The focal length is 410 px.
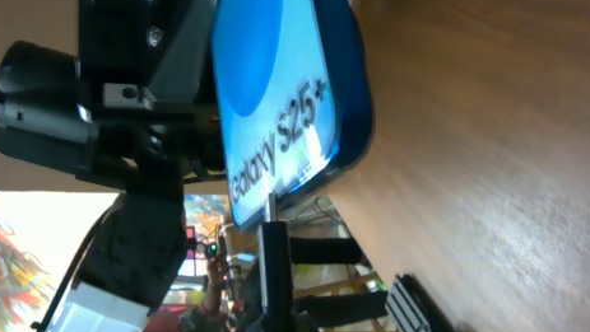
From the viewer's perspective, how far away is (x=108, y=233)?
250mm

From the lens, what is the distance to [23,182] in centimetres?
72.0

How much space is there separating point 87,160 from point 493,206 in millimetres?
377

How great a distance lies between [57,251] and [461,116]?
7.518 ft

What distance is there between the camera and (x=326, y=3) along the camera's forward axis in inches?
3.10

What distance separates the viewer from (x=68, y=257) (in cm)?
218.5

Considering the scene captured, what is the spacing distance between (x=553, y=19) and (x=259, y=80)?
0.36 metres

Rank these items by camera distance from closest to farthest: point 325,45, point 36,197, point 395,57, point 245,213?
point 325,45
point 245,213
point 395,57
point 36,197

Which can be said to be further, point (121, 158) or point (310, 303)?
point (310, 303)

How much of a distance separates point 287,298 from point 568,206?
13.40 inches

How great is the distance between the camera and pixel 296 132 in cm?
8.6

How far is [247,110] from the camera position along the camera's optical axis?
11.7 cm

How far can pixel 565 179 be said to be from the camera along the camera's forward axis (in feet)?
1.14

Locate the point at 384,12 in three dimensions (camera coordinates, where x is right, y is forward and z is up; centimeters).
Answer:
(13.7, 64.8, 23.8)

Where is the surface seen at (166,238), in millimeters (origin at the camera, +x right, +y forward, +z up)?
(-81, 258, -46)

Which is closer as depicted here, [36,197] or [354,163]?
[354,163]

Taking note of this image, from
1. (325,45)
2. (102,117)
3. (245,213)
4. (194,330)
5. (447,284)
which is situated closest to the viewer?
(325,45)

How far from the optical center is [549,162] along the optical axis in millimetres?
364

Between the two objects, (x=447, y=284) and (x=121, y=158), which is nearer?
(x=121, y=158)

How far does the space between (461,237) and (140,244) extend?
36.0 cm

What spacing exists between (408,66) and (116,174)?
1.464 feet

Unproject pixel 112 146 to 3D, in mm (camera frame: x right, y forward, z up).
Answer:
(-112, 251, 12)

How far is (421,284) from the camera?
1.798ft
